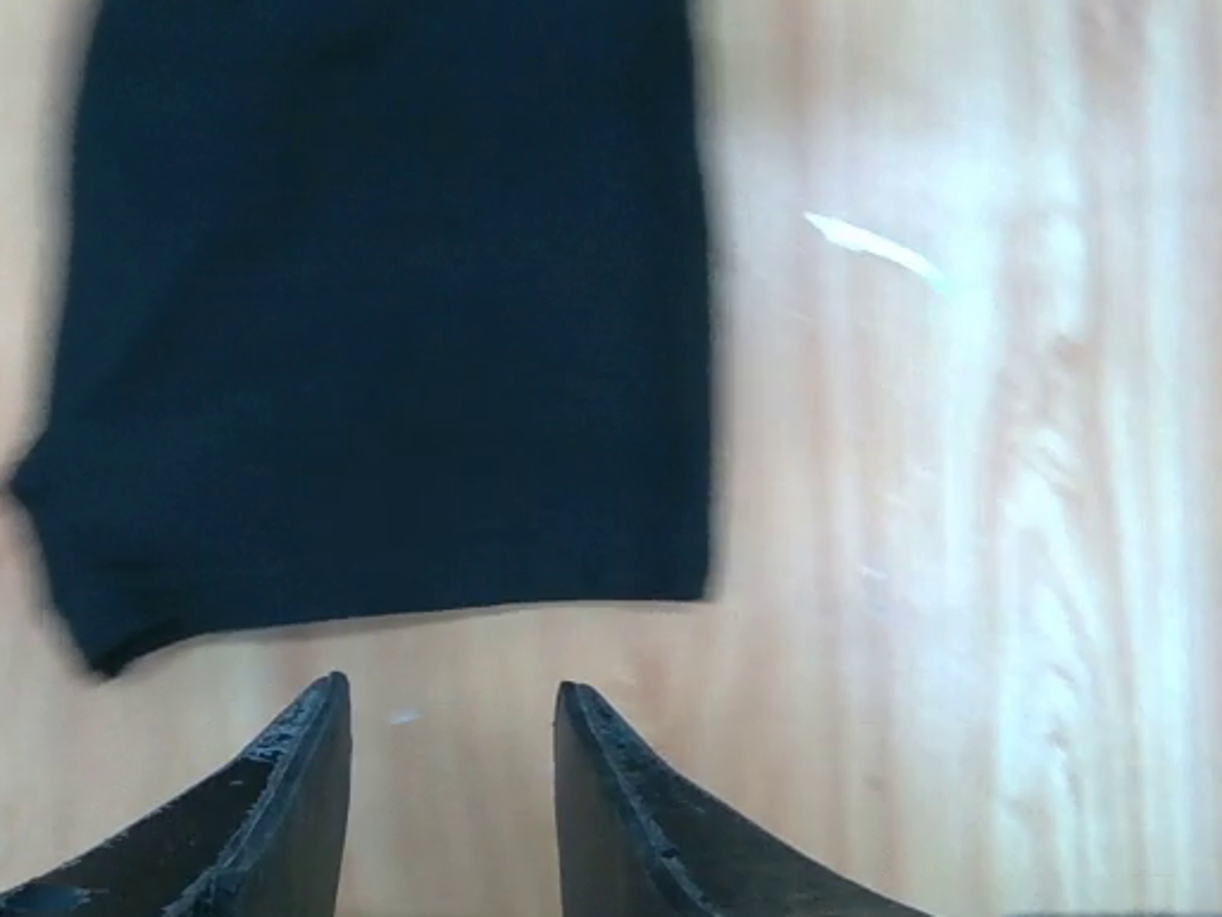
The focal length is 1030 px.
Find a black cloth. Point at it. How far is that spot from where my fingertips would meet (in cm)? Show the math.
Where the fingertips would meet: at (452, 703), depth ≈ 14.9 cm
Black cloth: at (377, 427), depth ≈ 26.0 cm
Ahead = object depth - fingertip depth = 26.0 - 14.9 = 11.1 cm
Right of the fingertips ≈ -2.0 cm
Down from the fingertips ≈ -5.6 cm
Total distance = √(ahead² + right² + down²) = √(11.1² + (-2.0)² + (-5.6)²) = 12.6 cm
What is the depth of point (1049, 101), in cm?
22.2
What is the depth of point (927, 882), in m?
0.245
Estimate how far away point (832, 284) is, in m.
0.236
